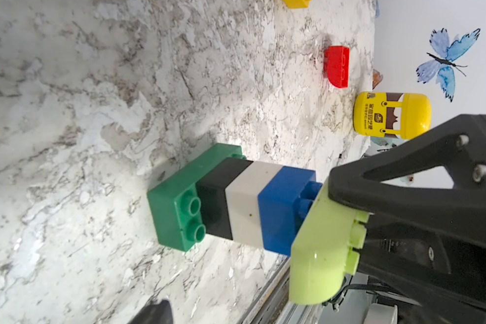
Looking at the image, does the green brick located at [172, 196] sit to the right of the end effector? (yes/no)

No.

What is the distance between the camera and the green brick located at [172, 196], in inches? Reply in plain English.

Approximately 6.6 inches.

